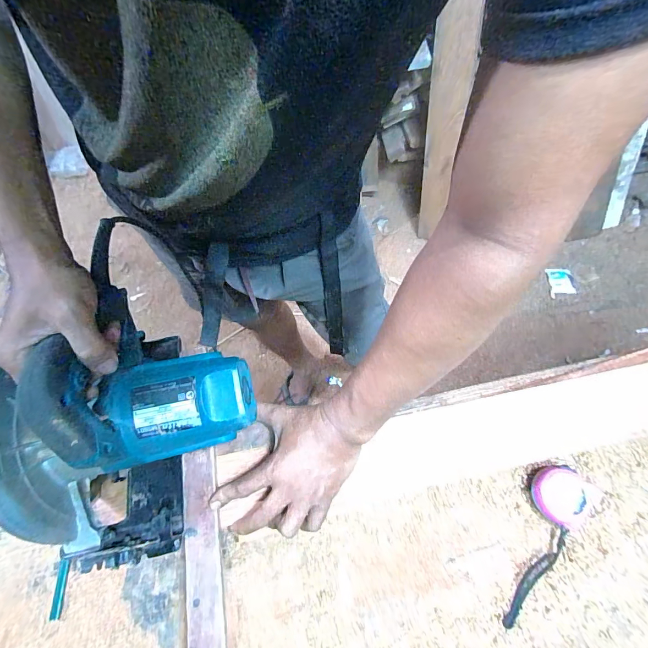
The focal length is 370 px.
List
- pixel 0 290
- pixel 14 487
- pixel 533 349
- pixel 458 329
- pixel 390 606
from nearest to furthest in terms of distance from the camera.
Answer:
pixel 458 329 → pixel 14 487 → pixel 390 606 → pixel 533 349 → pixel 0 290

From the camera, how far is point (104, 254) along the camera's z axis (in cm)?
38.4

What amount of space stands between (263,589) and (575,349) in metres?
1.25

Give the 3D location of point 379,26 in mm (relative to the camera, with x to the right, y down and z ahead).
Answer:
(38, -207, 255)

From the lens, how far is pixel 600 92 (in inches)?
6.78

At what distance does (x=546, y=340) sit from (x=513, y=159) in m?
1.31

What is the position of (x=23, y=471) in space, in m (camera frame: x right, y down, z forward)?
(-0.255, 0.125, 0.312)

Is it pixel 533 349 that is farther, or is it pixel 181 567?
pixel 533 349

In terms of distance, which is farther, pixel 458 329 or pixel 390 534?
pixel 390 534

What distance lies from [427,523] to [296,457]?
0.770ft

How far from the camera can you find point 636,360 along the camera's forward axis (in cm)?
50.3

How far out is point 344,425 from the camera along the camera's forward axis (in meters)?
0.37

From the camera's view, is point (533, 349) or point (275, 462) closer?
point (275, 462)

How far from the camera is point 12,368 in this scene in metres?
0.28

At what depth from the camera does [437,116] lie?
1171 mm

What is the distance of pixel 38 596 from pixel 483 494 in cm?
58.9

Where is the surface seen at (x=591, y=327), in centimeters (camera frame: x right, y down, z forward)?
(93.3, 1.1, 128.2)

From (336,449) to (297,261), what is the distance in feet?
0.81

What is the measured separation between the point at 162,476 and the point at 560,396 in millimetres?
524

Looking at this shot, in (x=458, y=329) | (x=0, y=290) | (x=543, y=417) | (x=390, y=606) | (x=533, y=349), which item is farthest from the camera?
(x=0, y=290)

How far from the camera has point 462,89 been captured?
42.51 inches

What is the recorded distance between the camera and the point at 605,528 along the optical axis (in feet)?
1.55

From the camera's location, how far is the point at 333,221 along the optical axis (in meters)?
0.45
